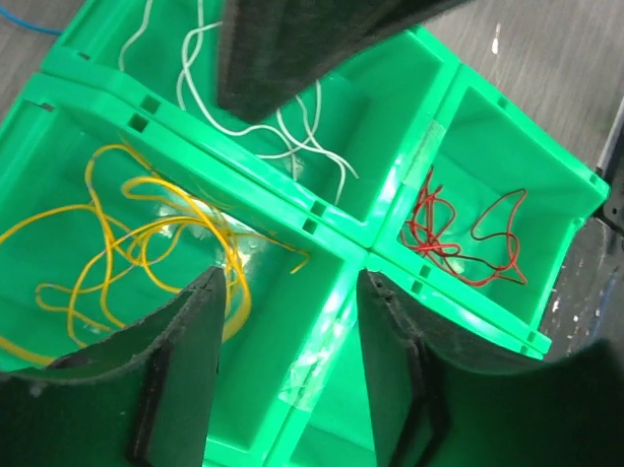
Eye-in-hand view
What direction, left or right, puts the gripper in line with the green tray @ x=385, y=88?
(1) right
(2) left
1

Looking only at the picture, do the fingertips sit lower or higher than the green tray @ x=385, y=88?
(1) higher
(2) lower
2

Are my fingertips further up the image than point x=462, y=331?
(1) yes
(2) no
1

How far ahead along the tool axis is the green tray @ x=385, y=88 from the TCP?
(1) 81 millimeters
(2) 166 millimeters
2

